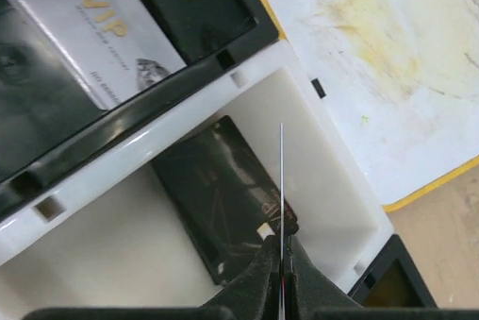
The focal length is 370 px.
Query: Which sideways direction, right or left, would bring the gripper nearer to the white card at (90, 38) as the camera sees it?
Result: left
Query: Moving the white card at (90, 38) which way, left or right, would make it less off-centre in the picture?
Result: right
